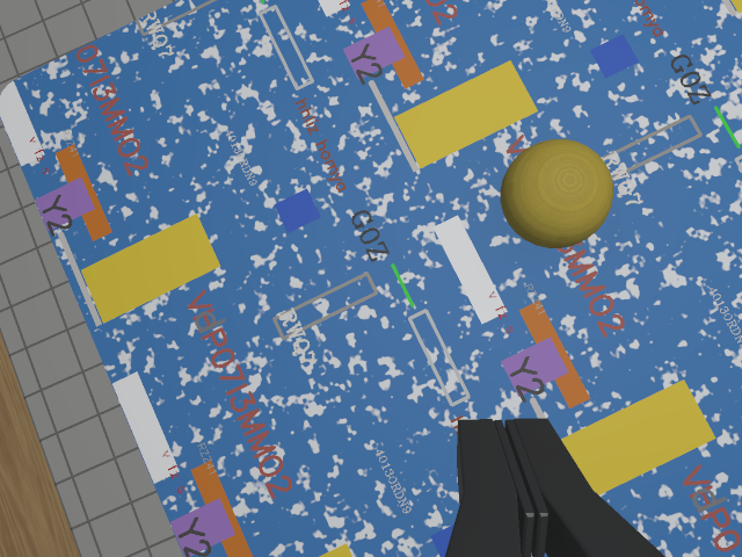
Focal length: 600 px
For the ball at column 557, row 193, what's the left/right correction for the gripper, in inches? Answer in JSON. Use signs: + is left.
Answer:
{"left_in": -1.5}
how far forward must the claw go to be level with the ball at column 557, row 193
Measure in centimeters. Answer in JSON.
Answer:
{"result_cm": 10.5}
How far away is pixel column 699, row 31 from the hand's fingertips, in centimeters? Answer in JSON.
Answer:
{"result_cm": 22.8}
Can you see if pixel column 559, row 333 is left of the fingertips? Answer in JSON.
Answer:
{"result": false}
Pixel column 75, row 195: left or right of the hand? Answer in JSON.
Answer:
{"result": "left"}
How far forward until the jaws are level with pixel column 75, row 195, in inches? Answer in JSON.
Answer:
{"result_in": 6.2}
